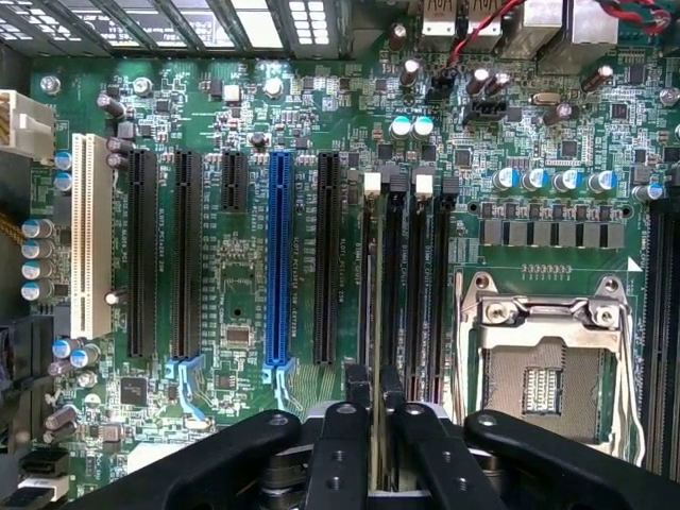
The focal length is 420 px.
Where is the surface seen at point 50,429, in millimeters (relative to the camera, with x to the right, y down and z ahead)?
(-125, 73, 178)

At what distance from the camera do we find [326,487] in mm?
74

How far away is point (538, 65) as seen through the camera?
17.6cm

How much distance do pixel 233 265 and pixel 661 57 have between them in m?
0.205

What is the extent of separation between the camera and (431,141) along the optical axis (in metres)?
0.181

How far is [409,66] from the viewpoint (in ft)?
0.553

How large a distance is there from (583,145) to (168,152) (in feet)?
0.595

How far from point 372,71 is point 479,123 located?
0.052 metres

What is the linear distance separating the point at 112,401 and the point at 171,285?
0.061m

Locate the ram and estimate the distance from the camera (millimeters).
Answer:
[374,277], 181 millimeters

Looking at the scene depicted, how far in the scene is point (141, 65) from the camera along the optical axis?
0.183 metres

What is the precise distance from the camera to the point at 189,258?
180 mm

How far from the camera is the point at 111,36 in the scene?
0.169 metres

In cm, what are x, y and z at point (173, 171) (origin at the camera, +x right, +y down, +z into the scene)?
(-7.3, -3.9, 18.5)

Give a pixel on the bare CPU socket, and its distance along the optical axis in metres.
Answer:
(547, 371), 0.180 metres

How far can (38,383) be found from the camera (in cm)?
17.7
